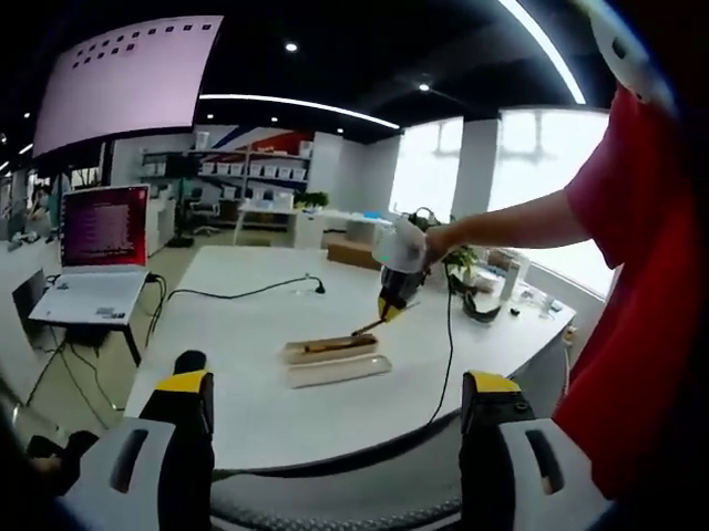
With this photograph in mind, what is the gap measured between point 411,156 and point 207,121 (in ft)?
17.212

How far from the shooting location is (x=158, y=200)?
292.3cm

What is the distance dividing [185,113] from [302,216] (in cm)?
288.1

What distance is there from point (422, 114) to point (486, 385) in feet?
15.402

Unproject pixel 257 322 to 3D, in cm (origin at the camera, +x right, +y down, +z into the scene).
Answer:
(-24.6, 15.1, 60.7)

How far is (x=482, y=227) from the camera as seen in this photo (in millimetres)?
327

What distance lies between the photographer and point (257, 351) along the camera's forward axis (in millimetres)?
495

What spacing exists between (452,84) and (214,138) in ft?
18.531

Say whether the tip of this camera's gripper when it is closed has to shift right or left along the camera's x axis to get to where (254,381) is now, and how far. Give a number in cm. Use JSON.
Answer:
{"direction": "left", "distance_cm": 18.3}

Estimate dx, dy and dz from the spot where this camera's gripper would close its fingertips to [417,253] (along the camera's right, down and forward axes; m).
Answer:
(0.107, -0.071, 0.211)

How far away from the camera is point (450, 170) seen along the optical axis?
10.447 feet

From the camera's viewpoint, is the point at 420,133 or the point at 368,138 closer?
the point at 420,133

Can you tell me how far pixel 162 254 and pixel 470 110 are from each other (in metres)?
5.150

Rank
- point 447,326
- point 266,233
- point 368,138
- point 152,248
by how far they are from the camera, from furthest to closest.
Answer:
point 368,138
point 266,233
point 152,248
point 447,326

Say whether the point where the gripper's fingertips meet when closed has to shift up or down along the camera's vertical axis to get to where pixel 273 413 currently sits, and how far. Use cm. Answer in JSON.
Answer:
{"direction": "down", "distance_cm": 20.8}

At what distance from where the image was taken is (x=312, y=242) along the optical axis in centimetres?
334.7

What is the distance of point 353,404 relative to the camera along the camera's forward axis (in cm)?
40.0

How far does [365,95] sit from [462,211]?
2729 millimetres

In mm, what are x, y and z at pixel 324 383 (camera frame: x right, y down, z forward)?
(-46, 240, 444)

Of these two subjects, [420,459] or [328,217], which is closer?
[420,459]

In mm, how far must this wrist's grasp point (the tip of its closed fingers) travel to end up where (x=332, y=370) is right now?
405

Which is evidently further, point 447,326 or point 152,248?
point 152,248

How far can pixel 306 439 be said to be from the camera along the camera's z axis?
1.002 feet

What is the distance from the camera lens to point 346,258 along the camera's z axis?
125.0 cm

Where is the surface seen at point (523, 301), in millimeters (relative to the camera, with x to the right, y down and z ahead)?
(1093, 207, 1133)

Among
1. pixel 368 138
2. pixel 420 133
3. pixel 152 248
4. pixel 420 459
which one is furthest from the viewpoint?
pixel 368 138

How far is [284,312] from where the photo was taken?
684 mm
